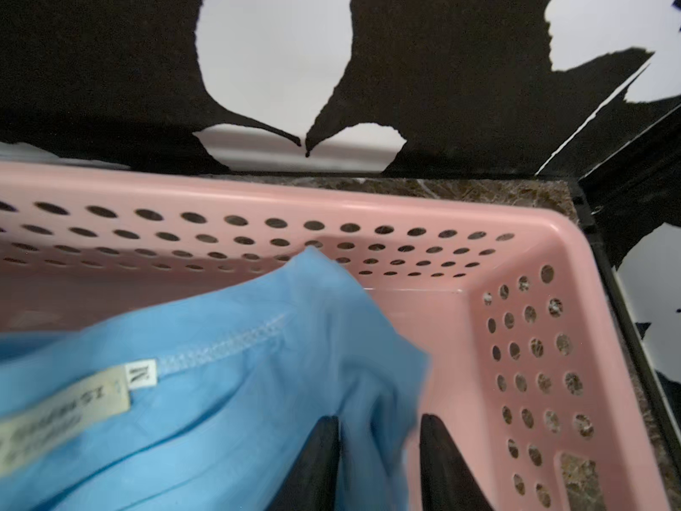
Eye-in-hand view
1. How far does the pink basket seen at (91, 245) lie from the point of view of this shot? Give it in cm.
12.2 cm
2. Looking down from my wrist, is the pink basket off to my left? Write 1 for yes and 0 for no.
1
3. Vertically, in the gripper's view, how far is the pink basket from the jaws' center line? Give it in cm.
3.9 cm up
